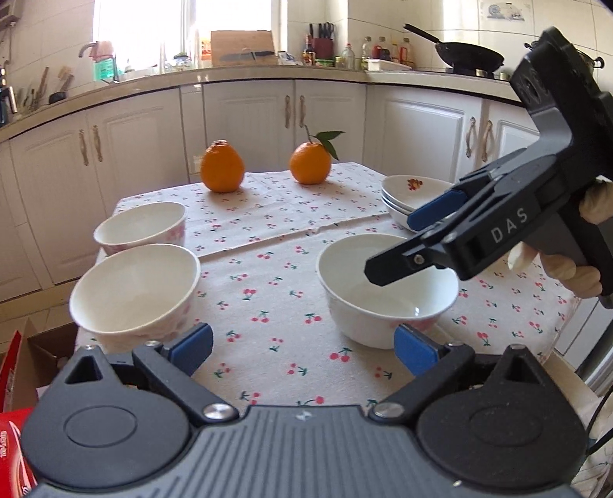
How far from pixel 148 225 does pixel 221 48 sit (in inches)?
54.52

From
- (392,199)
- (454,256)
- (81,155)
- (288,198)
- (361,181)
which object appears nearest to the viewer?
(454,256)

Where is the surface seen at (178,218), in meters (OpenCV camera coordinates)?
(-0.149, -0.036, 0.314)

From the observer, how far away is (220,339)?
0.706 feet

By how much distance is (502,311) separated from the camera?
0.787 ft

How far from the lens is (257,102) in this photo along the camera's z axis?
3.444ft

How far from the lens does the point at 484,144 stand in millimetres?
787

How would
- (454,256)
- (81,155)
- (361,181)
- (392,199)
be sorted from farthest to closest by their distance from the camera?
(81,155) → (361,181) → (392,199) → (454,256)

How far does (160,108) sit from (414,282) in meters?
1.060

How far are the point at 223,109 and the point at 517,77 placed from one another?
107.6cm

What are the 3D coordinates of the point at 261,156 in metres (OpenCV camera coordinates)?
(-0.189, -0.392, 1.173)

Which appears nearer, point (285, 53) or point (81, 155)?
point (81, 155)

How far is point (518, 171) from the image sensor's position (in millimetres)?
129

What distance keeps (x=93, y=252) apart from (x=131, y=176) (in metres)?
0.371

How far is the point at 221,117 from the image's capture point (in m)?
1.018

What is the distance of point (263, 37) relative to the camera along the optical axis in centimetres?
129.1

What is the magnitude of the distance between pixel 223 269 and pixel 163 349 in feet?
0.686

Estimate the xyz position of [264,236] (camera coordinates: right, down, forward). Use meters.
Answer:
(-0.053, -0.016, 0.364)

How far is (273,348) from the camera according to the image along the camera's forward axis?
21.1 cm

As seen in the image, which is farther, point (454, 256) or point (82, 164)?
point (82, 164)

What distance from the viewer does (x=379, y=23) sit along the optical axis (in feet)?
4.225

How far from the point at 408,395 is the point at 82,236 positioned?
1293 millimetres

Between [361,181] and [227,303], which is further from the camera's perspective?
[361,181]
